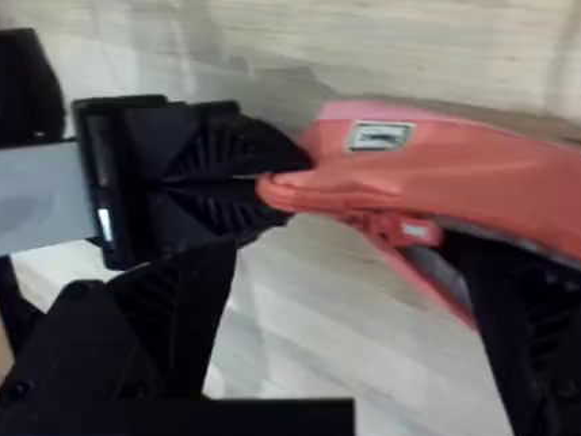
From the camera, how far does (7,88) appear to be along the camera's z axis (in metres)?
0.317

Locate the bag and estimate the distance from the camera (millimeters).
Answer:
[519,194], 176 millimeters

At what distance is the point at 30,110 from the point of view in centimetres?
32.2

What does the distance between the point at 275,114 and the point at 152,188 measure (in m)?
0.106

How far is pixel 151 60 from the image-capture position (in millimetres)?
429

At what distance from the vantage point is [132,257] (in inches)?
11.96

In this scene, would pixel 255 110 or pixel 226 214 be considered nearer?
pixel 226 214

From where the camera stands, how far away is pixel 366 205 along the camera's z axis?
0.204m

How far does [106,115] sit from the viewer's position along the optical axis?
0.952ft

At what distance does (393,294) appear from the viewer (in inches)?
13.48

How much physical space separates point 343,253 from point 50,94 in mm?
217

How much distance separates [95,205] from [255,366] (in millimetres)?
262

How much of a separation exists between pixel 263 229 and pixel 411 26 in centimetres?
13.9

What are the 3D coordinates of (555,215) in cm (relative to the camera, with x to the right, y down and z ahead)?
(9.9, -0.1, 17.5)

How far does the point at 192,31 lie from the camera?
383 millimetres

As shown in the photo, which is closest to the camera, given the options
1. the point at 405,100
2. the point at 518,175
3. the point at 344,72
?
the point at 518,175

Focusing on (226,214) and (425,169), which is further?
(226,214)

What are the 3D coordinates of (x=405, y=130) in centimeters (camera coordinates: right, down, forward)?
(5.8, -4.4, 24.6)
